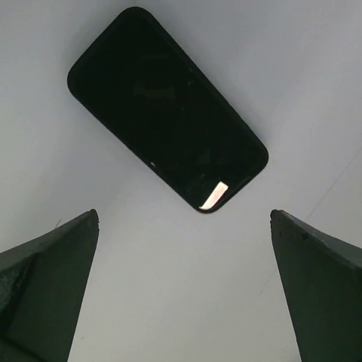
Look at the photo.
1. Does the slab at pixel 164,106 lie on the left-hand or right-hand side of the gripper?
left
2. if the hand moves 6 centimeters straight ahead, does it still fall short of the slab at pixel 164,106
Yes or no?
yes
